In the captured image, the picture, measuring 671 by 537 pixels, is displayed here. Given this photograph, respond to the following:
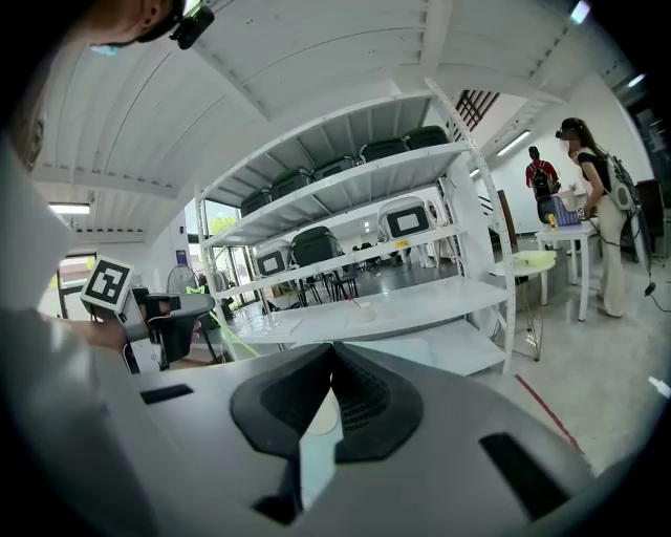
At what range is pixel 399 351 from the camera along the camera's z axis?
49.8cm

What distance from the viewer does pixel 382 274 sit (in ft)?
14.264

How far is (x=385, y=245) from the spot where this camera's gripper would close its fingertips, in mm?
710

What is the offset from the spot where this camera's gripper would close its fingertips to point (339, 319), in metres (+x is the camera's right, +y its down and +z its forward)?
(0.031, 0.306, 0.909)

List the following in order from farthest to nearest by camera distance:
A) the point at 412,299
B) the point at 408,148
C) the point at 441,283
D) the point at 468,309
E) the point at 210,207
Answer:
the point at 210,207 → the point at 441,283 → the point at 412,299 → the point at 408,148 → the point at 468,309

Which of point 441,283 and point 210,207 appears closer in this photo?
point 441,283

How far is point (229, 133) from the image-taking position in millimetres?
1371

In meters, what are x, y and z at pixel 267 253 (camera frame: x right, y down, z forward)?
(-0.490, -0.087, 1.092)

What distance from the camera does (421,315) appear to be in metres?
0.753

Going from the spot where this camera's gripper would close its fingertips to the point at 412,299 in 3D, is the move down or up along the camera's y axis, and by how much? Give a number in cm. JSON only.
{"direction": "down", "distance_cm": 18.2}

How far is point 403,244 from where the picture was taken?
731 millimetres

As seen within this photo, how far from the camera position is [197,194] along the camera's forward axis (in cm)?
105.7

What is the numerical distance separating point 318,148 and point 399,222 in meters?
0.841

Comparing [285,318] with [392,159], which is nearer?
[392,159]

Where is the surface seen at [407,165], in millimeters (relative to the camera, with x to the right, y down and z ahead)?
(419, -586, 788)

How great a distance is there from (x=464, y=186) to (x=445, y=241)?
8.236ft

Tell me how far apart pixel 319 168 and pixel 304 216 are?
42.6 centimetres

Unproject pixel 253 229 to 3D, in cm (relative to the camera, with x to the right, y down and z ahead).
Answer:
(-66.7, -29.3, 118.1)

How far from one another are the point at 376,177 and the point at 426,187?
624 millimetres

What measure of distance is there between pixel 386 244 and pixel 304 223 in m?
0.927

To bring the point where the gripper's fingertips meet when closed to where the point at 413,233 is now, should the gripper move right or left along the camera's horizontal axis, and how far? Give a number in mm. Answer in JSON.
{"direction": "right", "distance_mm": 473}

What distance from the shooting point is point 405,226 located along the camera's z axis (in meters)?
0.884

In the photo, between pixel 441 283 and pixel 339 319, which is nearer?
pixel 339 319

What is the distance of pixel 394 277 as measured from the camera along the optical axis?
358.6 cm

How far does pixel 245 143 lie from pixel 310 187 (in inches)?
65.38

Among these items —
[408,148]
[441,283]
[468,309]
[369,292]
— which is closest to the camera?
[468,309]

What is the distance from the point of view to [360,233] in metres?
5.631
